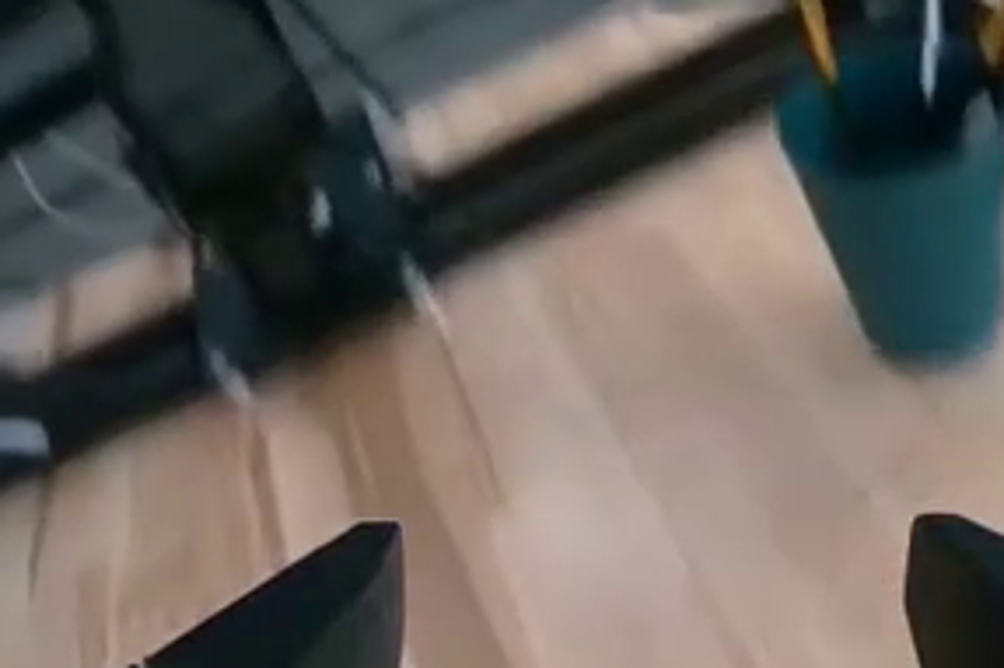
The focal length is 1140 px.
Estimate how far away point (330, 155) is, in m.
0.65
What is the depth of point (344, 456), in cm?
52.9
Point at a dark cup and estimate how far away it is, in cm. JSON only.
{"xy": [932, 295], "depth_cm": 41.3}
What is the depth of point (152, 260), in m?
0.72
